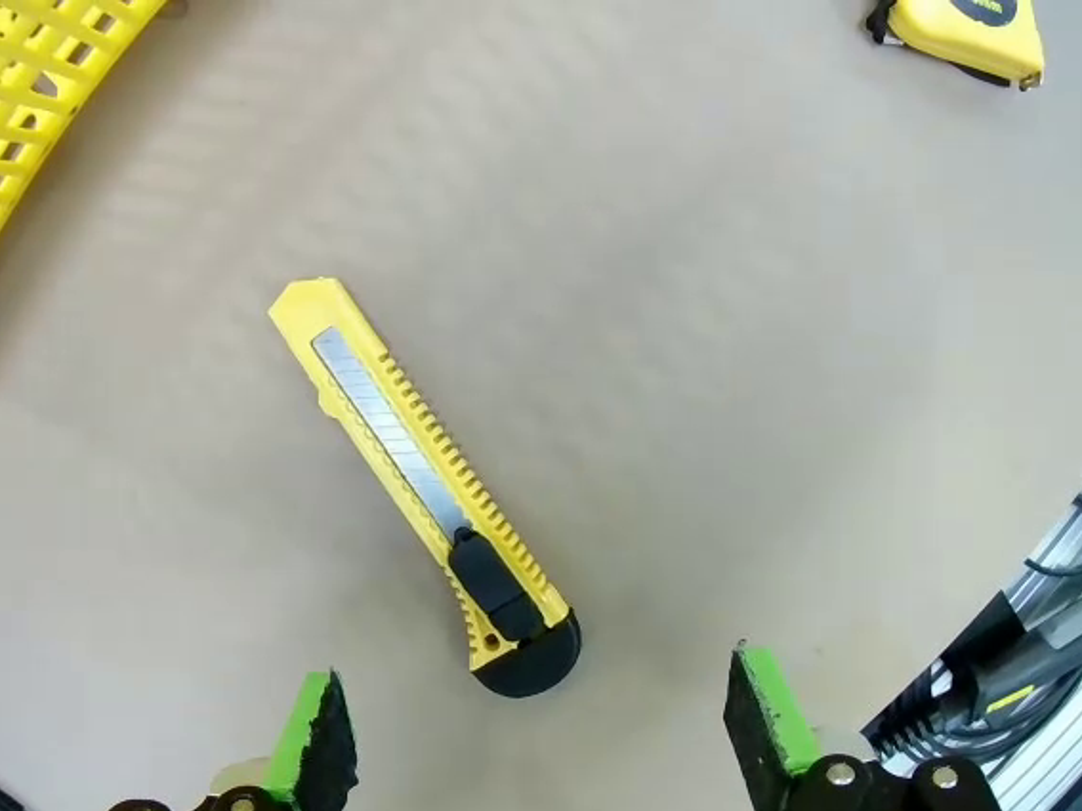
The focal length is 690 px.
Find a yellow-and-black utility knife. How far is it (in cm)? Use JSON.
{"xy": [521, 628], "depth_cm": 20.5}
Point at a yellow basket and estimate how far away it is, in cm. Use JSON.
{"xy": [0, 71], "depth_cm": 11.7}
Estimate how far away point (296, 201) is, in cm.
18.7
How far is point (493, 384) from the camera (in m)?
0.200
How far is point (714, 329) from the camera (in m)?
0.196
